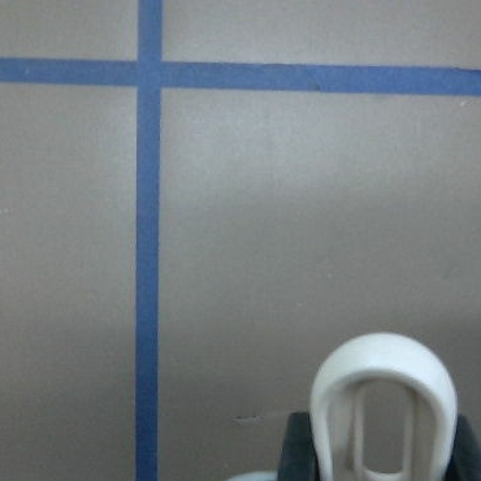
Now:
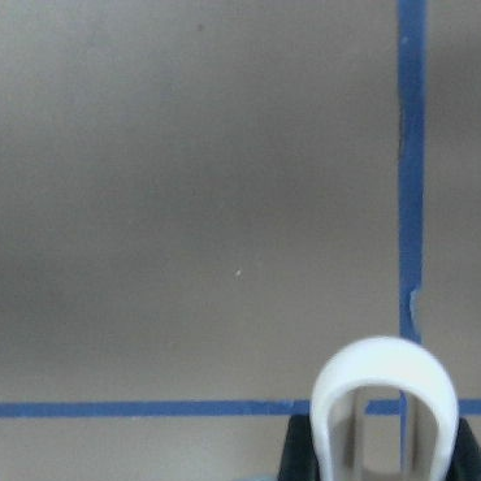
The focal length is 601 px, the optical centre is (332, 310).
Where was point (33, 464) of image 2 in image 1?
out of view
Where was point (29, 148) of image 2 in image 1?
hidden
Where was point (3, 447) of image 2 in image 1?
out of view
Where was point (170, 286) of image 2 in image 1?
out of view
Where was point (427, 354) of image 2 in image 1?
moved
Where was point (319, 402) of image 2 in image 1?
moved
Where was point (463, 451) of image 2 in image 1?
on the gripper
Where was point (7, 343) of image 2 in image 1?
out of view
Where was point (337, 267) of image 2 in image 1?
out of view
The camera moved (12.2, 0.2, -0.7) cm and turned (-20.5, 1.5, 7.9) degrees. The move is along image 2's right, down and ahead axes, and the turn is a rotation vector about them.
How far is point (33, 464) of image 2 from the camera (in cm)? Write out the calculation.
Match in image 1: out of view, so can't triangulate
Depth by eye ≈ 34.4 cm
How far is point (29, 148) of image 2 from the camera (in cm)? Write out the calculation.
Match in image 1: hidden, so can't triangulate
Depth by eye ≈ 25.1 cm
